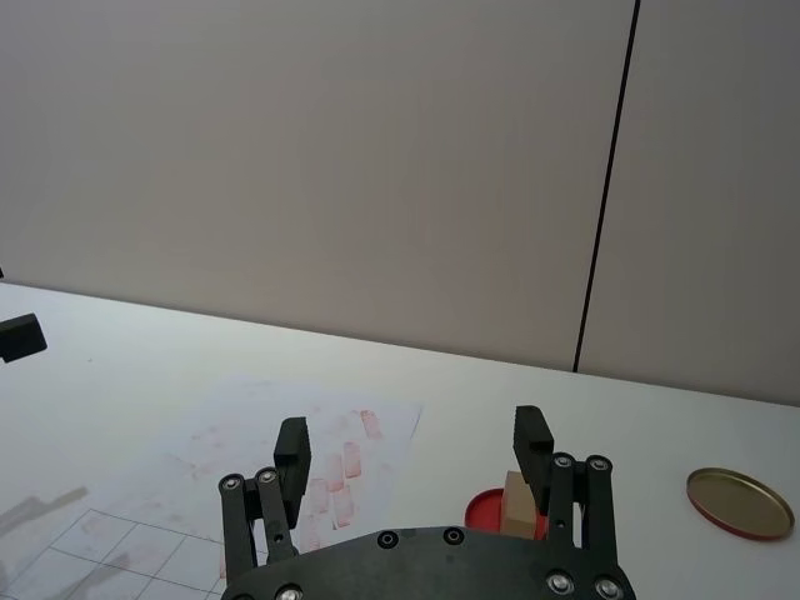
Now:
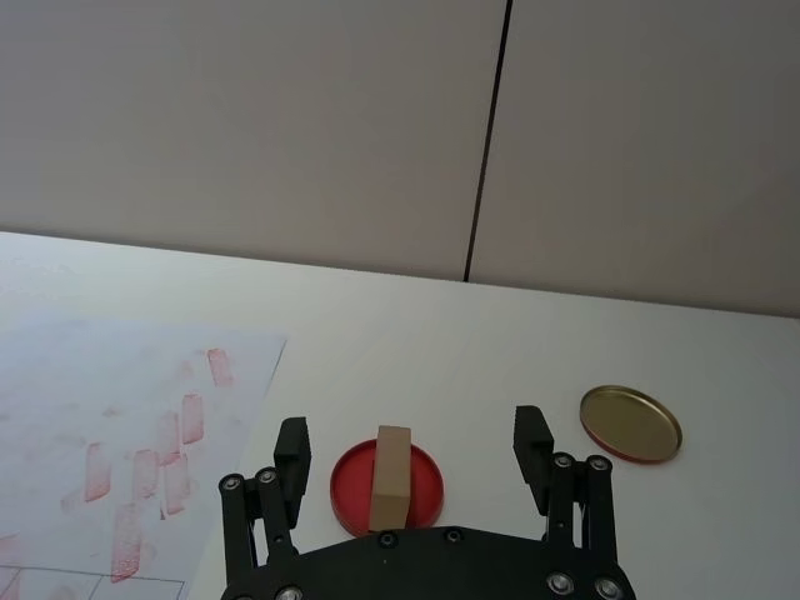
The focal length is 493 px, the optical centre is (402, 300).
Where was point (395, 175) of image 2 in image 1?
[516, 279]
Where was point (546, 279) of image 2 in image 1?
[651, 373]
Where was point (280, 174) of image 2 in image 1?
[422, 277]
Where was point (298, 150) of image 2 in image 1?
[438, 259]
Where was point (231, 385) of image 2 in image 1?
[381, 438]
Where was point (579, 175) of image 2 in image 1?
[676, 282]
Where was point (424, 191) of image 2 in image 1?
[539, 293]
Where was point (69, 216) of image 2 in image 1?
[257, 305]
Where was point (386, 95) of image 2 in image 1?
[511, 218]
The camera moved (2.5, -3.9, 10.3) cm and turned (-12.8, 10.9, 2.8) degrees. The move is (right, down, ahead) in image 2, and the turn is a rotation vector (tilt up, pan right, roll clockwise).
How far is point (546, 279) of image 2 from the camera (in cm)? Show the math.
Same point in image 1: (651, 373)
Lens distortion: small
Without the rotation = (651, 373) rotated by (12.8, -10.9, -2.8) degrees = (542, 252)
Disparity in y = 252 − 279 = -27 px
Pixels from centre = 252 − 300 = -48 px
Depth = (focal length × move down − pixels from centre × move ahead) ÷ disparity = (493 × (-3.9) − (-48) × 10.3) ÷ (-27) = (-1922.7 − (-494.4)) ÷ (-27) = -1428.3 ÷ (-27) = 52.9 cm
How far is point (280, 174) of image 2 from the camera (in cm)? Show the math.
Same point in image 1: (422, 277)
Lens distortion: small
Without the rotation = (422, 277) rotated by (12.8, -10.9, -2.8) degrees = (322, 164)
Disparity in x = 322 − 280 = 42 px
Pixels from centre = 322 − 402 = -80 px
Depth = (focal length × move right − pixels from centre × move ahead) ÷ disparity = (493 × 2.5 − (-80) × 10.3) ÷ 42 = (1232.5 − (-824)) ÷ 42 = 2056.5 ÷ 42 = 49.0 cm
